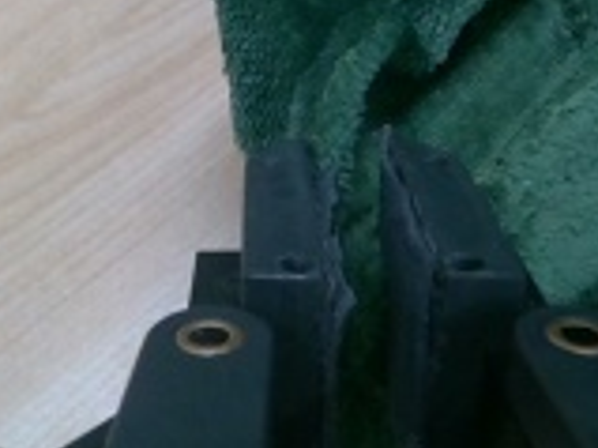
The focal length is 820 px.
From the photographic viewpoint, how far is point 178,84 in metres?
0.212

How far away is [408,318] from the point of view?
0.083 meters

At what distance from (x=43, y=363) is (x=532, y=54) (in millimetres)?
126

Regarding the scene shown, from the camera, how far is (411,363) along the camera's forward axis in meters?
0.082

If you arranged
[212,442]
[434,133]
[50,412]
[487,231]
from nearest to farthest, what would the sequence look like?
[212,442] < [487,231] < [434,133] < [50,412]

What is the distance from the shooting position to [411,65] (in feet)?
0.360

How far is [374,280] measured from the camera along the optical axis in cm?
9.4

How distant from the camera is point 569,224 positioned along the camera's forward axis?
108mm

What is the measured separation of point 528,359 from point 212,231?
13.5cm

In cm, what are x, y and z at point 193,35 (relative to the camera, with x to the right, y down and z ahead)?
(-2.9, -5.1, 21.8)

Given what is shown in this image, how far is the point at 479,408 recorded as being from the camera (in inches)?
3.12

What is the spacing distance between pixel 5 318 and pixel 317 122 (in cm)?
11.9

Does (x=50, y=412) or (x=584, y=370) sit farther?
(x=50, y=412)

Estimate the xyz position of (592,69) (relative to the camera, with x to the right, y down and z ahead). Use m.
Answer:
(0.041, -0.022, 0.115)

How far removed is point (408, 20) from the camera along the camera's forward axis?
10.7 centimetres

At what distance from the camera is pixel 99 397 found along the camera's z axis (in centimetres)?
18.3

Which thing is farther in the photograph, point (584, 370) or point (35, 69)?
point (35, 69)

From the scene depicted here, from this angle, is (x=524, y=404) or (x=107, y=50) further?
(x=107, y=50)

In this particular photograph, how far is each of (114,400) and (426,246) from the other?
0.398 ft

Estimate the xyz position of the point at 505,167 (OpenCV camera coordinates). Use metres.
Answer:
(0.026, -0.007, 0.105)

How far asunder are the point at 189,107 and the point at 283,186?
0.126 m

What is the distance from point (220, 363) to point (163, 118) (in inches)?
5.80

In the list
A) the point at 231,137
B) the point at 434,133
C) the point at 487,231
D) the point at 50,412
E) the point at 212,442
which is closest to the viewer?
the point at 212,442
